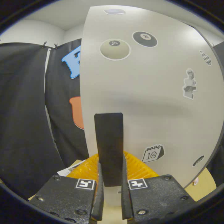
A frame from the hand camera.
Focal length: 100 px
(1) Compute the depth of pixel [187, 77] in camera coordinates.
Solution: 154 millimetres
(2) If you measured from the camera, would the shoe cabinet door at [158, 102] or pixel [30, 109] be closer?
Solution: the shoe cabinet door at [158, 102]
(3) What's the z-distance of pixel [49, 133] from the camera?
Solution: 827 millimetres
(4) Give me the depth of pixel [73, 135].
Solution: 825 millimetres
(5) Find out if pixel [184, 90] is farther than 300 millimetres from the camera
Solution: nope
